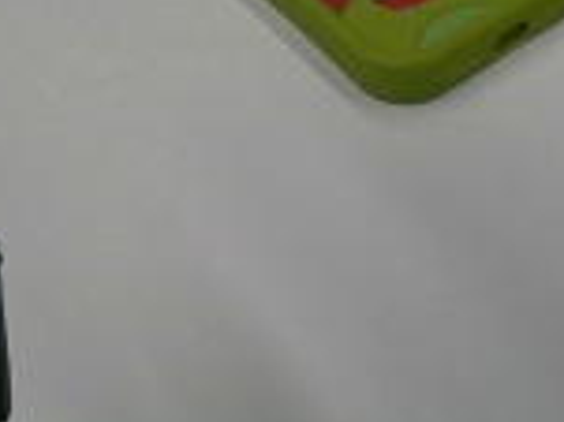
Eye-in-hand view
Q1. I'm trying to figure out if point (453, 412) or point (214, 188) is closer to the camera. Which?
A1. Point (453, 412).

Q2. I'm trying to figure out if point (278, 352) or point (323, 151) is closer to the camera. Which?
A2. Point (278, 352).

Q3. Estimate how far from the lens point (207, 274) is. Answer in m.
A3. Approx. 0.185 meters.

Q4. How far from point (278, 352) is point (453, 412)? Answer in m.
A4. Approx. 0.038 meters.

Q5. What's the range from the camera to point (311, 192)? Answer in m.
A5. Approx. 0.193 meters.

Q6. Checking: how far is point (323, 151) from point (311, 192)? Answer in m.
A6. Approx. 0.013 meters.

